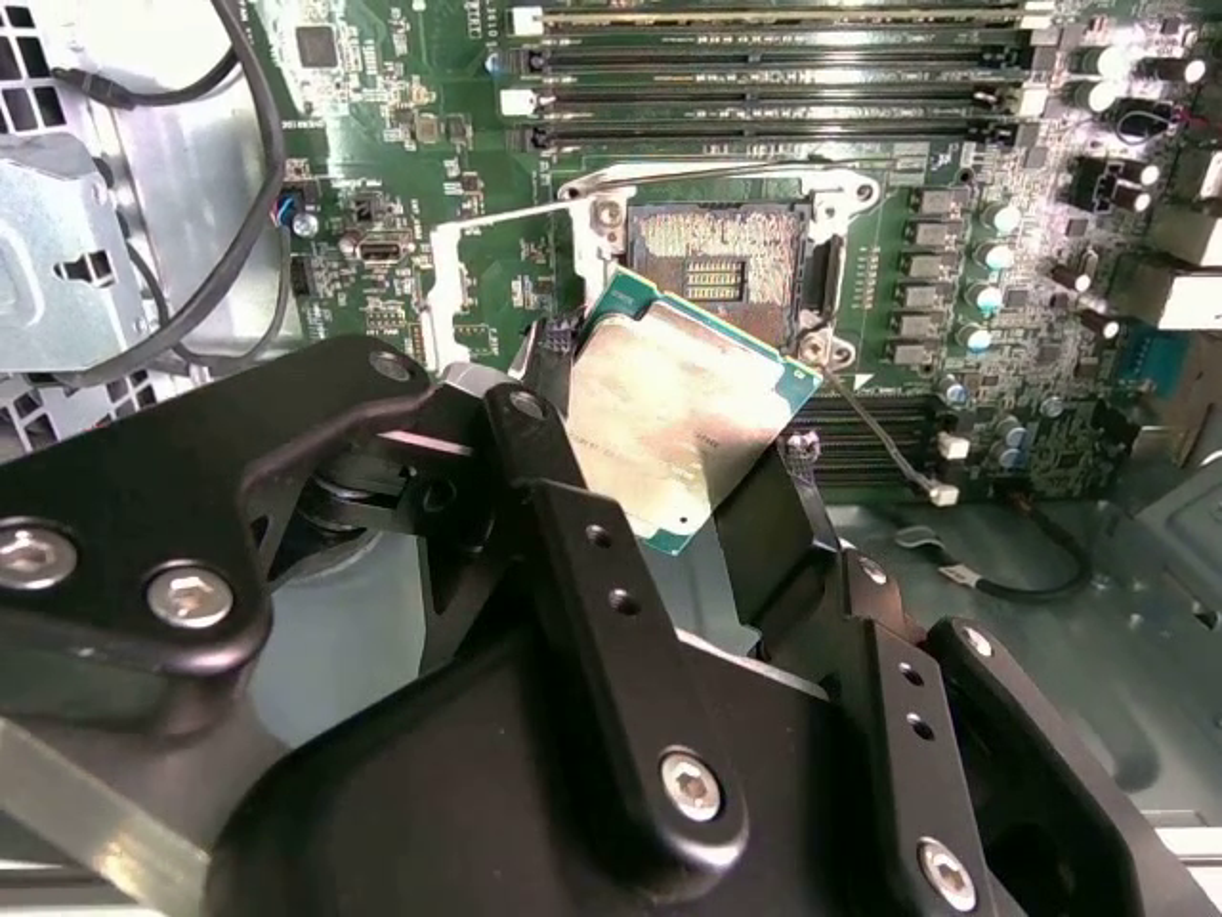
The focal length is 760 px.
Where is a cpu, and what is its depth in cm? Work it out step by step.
Position in the image: (676, 411)
Opposite edges: (571, 370), (751, 467)
Size in the image = √((751 - 571)² + (467 - 370)²) = 204 px
Actual size ≈ 4.1 cm
Depth = focal length · actual size / size in the image = 760 · 4.1 / 204 = 15.3 cm
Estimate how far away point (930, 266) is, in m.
0.248
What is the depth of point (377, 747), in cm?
6.4
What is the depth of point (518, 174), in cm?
23.9
